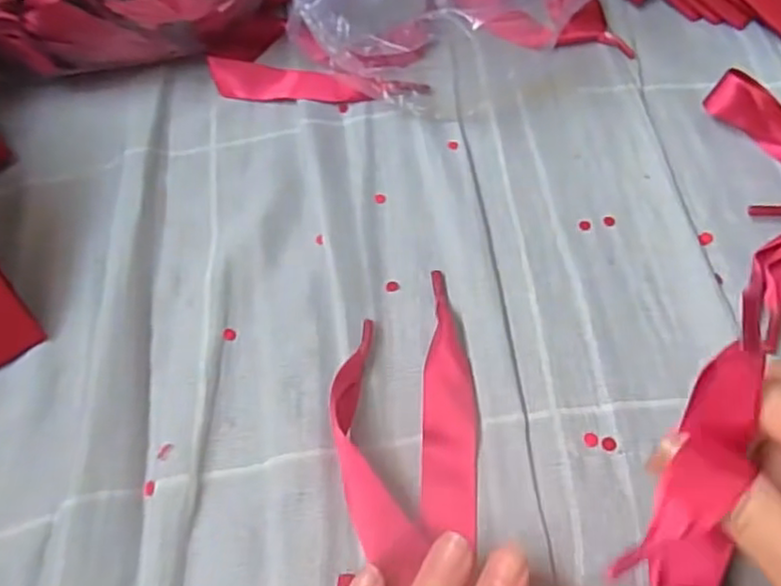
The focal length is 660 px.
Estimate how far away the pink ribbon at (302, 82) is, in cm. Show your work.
Opposite edges: (209, 73), (376, 96)
True span ~ 8.9 cm
Apparent span = sqrt((376 - 209)**2 + (96 - 73)**2) = 169 px
Distance = focal length * true span / apparent span = 660 * 8.9 / 169 = 34.8 cm
